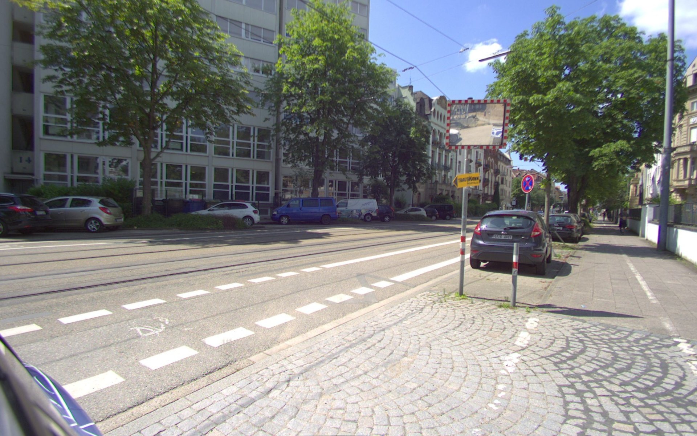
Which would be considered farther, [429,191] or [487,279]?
[429,191]

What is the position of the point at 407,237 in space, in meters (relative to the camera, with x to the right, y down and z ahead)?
(3.43, 1.07, 19.15)

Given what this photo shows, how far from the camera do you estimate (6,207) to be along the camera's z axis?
40.4 ft

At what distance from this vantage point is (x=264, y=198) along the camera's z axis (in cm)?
3291

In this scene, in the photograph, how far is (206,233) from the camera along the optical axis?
56.7ft

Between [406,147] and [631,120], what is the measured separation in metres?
16.8

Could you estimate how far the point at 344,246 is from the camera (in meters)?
13.3

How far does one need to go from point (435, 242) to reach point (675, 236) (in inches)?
337

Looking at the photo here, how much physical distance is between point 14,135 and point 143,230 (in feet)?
58.1

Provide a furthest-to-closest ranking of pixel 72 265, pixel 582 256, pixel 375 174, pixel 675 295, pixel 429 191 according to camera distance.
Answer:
pixel 429 191, pixel 375 174, pixel 582 256, pixel 72 265, pixel 675 295

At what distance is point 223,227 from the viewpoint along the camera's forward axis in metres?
18.4

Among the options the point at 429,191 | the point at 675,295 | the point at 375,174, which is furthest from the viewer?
the point at 429,191

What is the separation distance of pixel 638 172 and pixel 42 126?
1525 inches

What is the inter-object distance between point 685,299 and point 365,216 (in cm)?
2472

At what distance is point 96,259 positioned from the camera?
8.61m

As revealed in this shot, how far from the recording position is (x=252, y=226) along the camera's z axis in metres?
20.5

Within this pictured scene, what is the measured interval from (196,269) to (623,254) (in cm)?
1453

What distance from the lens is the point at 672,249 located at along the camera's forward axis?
13410 mm

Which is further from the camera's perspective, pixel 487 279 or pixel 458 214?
pixel 458 214

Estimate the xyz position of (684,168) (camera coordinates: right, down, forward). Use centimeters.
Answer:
(4087, -566, 4332)

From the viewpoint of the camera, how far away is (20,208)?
12393mm

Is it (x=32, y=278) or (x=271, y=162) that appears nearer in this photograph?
(x=32, y=278)

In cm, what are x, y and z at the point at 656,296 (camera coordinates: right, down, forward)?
(542, 133, 626)
